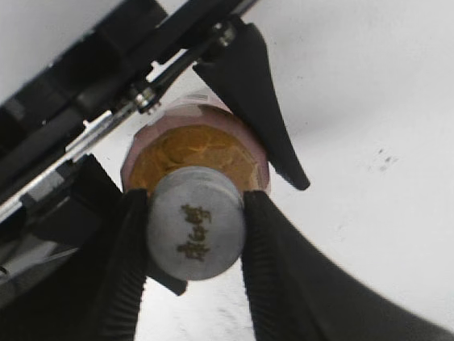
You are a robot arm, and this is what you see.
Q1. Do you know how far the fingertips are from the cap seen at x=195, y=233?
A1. About 0.6 inches.

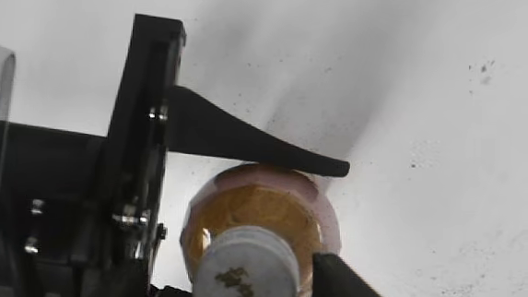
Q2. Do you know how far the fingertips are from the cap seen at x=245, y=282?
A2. About 0.2 inches.

